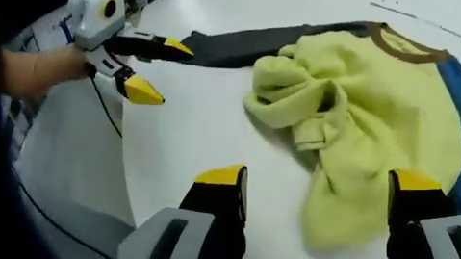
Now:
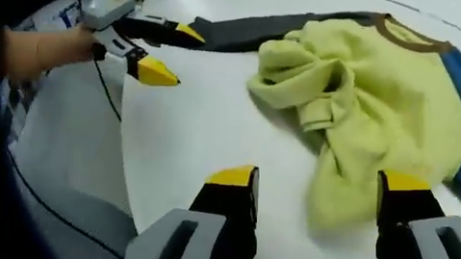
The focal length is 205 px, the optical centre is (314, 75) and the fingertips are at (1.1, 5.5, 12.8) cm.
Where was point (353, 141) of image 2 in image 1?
[346, 161]
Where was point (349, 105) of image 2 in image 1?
[342, 124]
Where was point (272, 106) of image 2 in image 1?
[268, 125]
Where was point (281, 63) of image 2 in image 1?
[275, 81]
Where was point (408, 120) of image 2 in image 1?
[403, 136]
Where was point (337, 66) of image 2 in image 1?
[329, 86]
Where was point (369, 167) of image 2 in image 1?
[361, 185]
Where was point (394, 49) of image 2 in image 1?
[389, 61]
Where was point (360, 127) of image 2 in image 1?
[353, 146]
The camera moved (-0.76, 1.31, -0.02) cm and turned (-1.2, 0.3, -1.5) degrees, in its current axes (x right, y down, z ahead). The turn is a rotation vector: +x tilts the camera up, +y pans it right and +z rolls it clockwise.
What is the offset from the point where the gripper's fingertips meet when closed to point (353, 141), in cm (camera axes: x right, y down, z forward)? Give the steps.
Same point in image 1: (346, 161)
Lens distortion: too large to triangulate
Estimated depth ≈ 14.4 cm
Right of the camera ≈ 3.0 cm
Down from the camera ≈ 4.9 cm
Offset = (right, down, depth) - fingertips = (3.0, 4.9, 14.4) - (1.1, 5.5, 12.8) = (1.9, -0.6, 1.6) cm
Between the fingers? no
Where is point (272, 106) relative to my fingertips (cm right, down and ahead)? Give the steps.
Same point in image 1: (268, 125)
Lens distortion: too large to triangulate
Estimated depth ≈ 19.8 cm
Right of the camera = (x - centre x) × depth / focal length = (272 - 314) × 19.8 / 205 = -4.1 cm
Down from the camera = (y - centre y) × depth / focal length = (106 - 75) × 19.8 / 205 = 3.0 cm
Offset = (right, down, depth) - fingertips = (-4.1, 3.0, 19.8) - (1.1, 5.5, 12.8) = (-5.2, -2.5, 7.0) cm
Between the fingers? no
